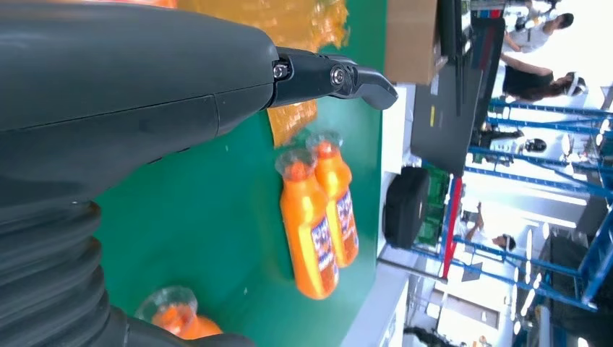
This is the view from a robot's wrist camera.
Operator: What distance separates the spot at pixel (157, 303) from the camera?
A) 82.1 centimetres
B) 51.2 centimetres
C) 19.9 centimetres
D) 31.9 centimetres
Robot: D) 31.9 centimetres
